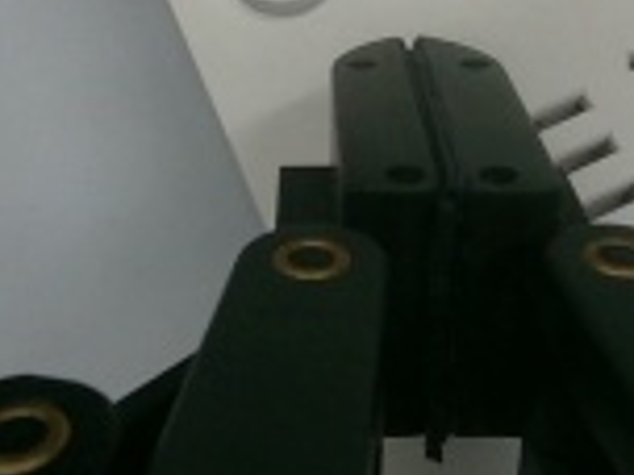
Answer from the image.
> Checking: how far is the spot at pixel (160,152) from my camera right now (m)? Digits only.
0.150
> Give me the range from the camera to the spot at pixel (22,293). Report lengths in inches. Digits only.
5.7
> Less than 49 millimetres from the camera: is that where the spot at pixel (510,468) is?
no
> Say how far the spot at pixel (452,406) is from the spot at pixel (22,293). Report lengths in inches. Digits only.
3.4
